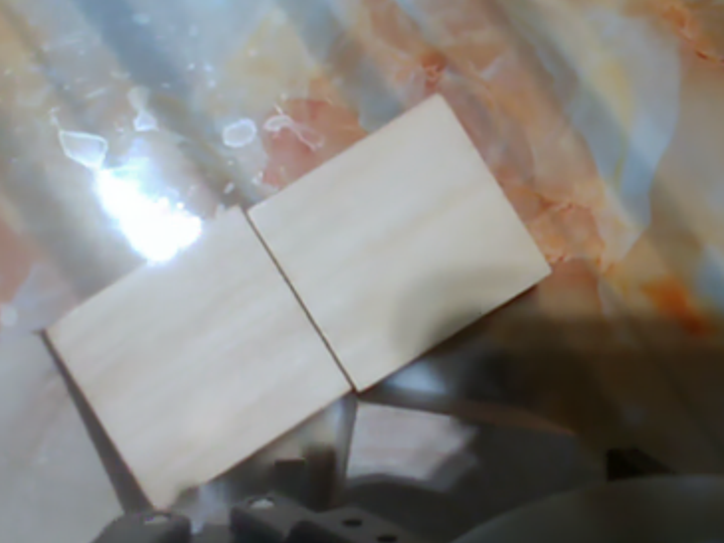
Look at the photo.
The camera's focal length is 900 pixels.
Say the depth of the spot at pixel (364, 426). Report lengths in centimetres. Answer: Estimated at 18.6 centimetres.
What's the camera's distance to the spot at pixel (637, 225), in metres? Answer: Its depth is about 0.250 metres.
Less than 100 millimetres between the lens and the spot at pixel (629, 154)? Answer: no
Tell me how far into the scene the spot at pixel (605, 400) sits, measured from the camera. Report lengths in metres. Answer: 0.250 metres, roughly.
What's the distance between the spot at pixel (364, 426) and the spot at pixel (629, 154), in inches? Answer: Around 4.6 inches.
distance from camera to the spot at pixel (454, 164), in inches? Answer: 7.8 inches from the camera.
